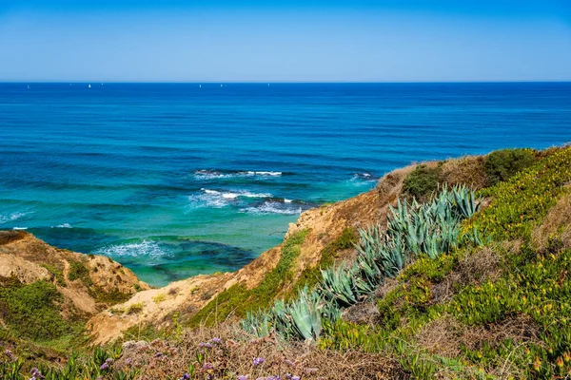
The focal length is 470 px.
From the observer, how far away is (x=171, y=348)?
16.8ft

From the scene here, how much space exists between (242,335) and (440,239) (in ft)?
14.6

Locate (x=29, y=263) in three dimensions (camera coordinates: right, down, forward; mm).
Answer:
(-11187, 3229, 20453)

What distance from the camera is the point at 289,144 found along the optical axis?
198 feet

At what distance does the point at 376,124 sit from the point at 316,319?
74789 mm

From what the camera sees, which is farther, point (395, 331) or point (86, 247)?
point (86, 247)

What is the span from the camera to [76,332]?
18.3 metres

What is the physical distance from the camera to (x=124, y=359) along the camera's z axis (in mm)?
5230

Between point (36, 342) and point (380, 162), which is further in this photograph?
point (380, 162)

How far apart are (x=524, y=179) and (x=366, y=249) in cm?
539

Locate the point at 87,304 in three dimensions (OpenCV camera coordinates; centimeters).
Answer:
(-877, 507, 2066)

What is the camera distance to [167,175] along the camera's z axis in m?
45.7

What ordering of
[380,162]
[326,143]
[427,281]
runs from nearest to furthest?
[427,281] < [380,162] < [326,143]

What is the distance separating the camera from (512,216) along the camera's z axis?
9297 millimetres

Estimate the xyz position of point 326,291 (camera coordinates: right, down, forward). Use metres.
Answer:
(0.76, 1.85, 8.53)

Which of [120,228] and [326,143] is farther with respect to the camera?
[326,143]

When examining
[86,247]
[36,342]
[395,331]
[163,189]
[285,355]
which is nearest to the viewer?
[285,355]

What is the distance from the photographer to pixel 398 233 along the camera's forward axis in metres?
9.88

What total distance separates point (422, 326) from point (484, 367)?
1116mm

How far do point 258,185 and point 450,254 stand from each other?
34539mm

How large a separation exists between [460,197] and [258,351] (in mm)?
7650

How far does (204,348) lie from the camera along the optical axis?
512cm

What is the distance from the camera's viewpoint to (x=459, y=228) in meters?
9.47
